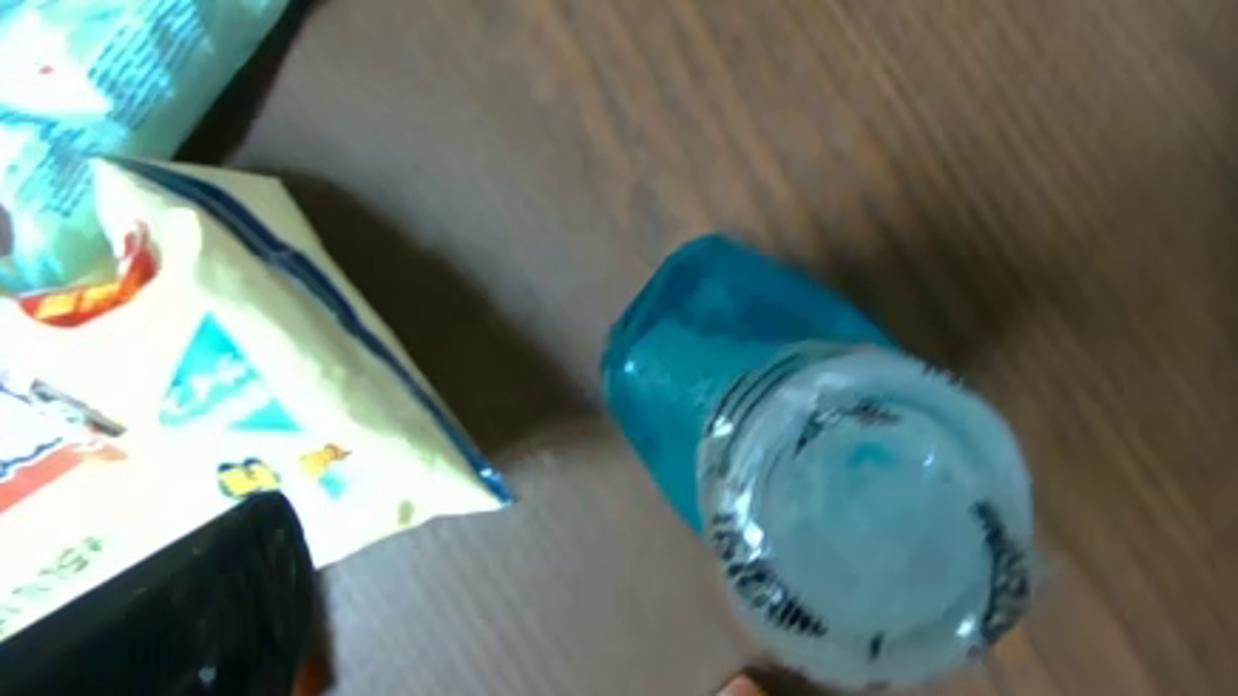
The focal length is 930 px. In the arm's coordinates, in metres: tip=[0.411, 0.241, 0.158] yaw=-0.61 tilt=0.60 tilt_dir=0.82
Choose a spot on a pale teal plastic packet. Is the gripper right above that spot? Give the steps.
Pale teal plastic packet: at (69, 66)
Going straight down, the gripper lands at: (695, 436)
Offset right in the picture ≈ -0.156 m
Offset up in the picture ≈ 0.089 m
Picture right, in the arm's axes = (cos(yaw), sin(yaw)) = (cos(-0.61), sin(-0.61)) = (0.820, -0.573)
Picture up, in the arm's axes = (-sin(yaw), cos(yaw)) = (0.573, 0.820)
Move = offset right * picture right + offset up * picture up = -0.156 * (0.820, -0.573) + 0.089 * (0.573, 0.820) = (-0.077, 0.162) m
New position = tip + move = (0.411, 0.241) + (-0.077, 0.162) = (0.334, 0.403) m
Length of the move = sqrt((-0.077)^2 + 0.162^2) = 0.179 m
Lined up (within 0.02 m)? 0.179 >= 0.02, so no
